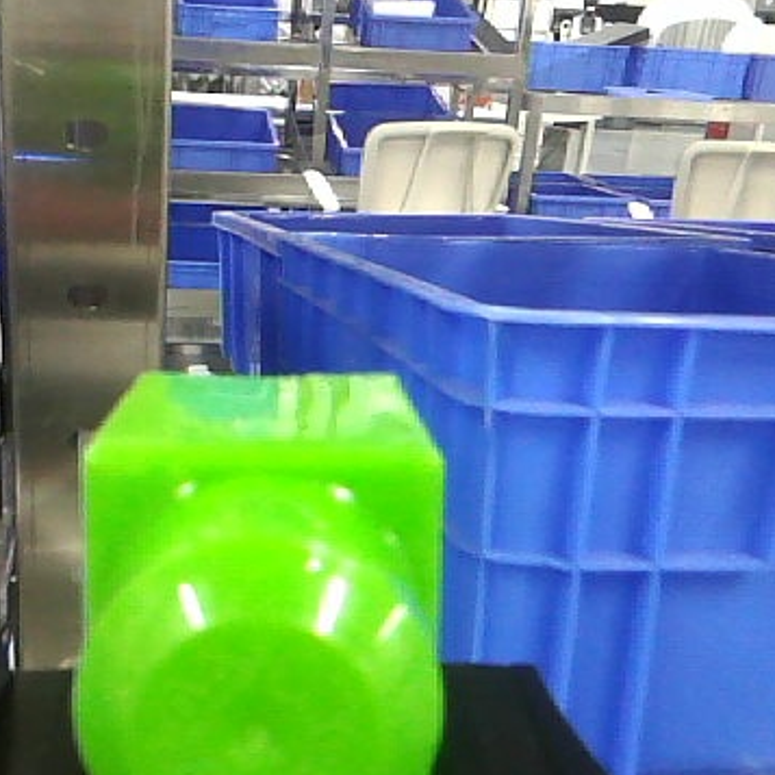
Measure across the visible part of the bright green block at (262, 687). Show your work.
Actual size ≈ 2.9 cm
Opposite edges: (74, 687), (441, 687)
Size in the image = 441 - 74 = 367 px
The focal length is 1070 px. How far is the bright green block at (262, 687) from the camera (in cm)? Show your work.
Distance = focal length * actual size / size in the image = 1070 * 2.9 / 367 = 8.5 cm
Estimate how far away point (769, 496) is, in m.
0.340
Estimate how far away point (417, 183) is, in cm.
253.7
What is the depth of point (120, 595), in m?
0.087
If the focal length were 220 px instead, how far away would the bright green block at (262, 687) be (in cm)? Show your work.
Distance = focal length * actual size / size in the image = 220 * 2.9 / 367 = 1.7 cm
